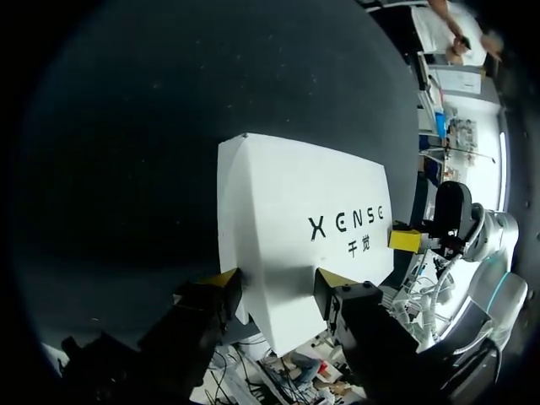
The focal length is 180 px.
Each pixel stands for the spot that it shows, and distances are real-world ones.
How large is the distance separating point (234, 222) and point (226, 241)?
2.2 centimetres

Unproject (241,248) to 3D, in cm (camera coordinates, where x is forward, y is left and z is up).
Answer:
(11.0, 2.3, -2.5)

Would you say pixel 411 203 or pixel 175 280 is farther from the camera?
pixel 411 203

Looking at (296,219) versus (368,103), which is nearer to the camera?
(296,219)

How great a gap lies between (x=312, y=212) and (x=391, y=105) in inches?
14.07

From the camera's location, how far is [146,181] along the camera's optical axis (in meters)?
0.096

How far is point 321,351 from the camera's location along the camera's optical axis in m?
1.765

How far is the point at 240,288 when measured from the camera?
114mm

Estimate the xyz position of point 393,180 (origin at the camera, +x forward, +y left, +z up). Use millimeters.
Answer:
(331, -257, 63)

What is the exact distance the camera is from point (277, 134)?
0.147 m

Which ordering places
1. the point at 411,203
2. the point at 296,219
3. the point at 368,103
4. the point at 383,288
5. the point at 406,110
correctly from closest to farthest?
the point at 296,219
the point at 368,103
the point at 406,110
the point at 411,203
the point at 383,288

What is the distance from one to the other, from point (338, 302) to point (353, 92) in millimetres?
254

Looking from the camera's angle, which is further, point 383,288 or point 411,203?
point 383,288

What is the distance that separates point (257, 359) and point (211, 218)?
1.297 metres

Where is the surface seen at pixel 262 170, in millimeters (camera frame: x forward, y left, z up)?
(99, 8, 22)

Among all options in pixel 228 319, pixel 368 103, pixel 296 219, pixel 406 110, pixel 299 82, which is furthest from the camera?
pixel 406 110

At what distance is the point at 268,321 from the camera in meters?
0.099

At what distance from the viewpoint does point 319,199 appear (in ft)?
0.402

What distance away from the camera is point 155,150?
0.312 feet

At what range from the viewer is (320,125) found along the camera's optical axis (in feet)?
0.568

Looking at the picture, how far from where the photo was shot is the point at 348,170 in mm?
145

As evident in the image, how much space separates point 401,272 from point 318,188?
3.900 feet

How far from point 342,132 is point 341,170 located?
89 mm
